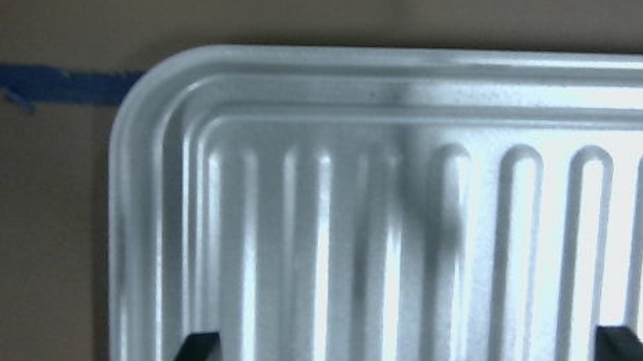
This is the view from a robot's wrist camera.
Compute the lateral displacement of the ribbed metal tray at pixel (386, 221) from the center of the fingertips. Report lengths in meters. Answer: 0.003 meters to the left
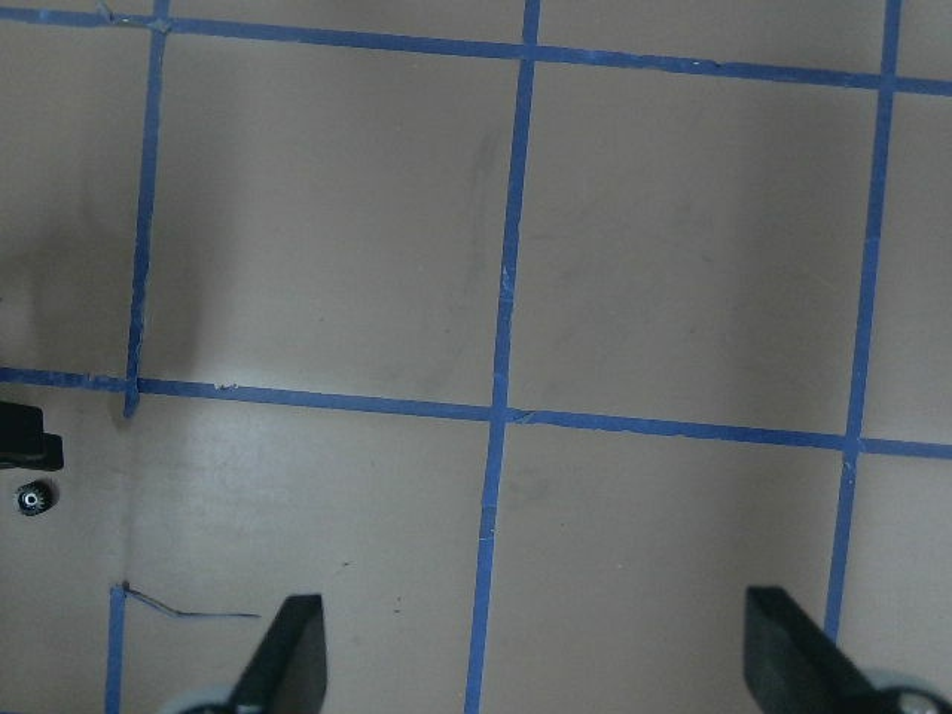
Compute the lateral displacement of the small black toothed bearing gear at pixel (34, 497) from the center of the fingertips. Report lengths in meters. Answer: 0.308 meters to the left
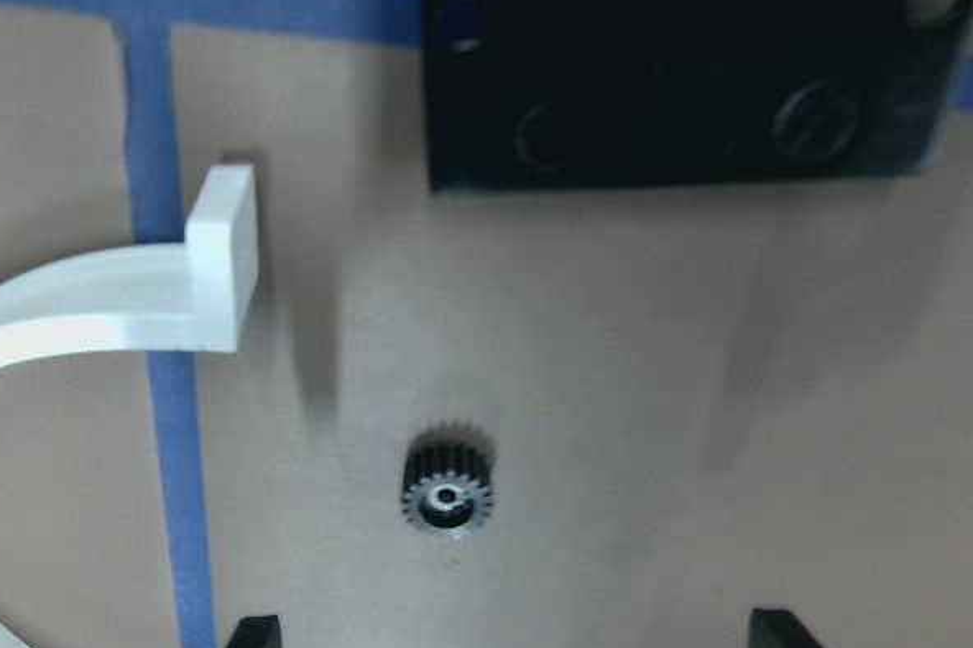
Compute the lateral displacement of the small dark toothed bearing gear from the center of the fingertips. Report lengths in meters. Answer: 0.013 meters to the left
